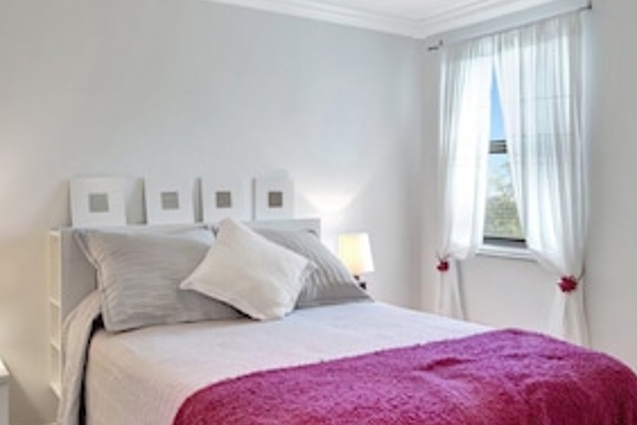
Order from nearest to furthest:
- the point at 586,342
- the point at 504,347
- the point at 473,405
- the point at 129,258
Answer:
the point at 473,405 → the point at 504,347 → the point at 129,258 → the point at 586,342

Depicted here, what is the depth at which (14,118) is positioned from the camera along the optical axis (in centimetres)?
317

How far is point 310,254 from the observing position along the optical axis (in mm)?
3363

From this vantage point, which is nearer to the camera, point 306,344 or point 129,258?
point 306,344

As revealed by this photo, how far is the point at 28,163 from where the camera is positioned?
10.5ft

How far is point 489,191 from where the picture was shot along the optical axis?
164 inches

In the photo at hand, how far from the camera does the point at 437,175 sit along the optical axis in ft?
14.8

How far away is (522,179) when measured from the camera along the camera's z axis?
380 cm

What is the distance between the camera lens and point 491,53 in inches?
159

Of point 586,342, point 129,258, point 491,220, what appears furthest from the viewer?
point 491,220

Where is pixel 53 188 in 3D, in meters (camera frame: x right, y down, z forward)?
(-1.32, -0.12, 3.27)

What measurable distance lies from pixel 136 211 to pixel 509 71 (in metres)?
2.35

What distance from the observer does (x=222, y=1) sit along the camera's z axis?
12.3 ft

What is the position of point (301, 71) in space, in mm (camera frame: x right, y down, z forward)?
(-102, -909, 4104)

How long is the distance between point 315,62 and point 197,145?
1005 mm

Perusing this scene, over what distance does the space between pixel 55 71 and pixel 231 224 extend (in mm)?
1184

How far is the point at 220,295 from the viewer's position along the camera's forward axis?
2.92 m

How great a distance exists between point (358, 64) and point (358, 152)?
601mm

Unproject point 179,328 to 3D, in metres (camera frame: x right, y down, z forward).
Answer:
(-0.58, 0.49, 2.76)

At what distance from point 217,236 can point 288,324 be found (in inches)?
23.8

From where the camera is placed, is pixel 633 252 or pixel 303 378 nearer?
pixel 303 378

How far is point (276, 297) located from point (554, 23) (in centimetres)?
222

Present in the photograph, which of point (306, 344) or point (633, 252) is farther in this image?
point (633, 252)
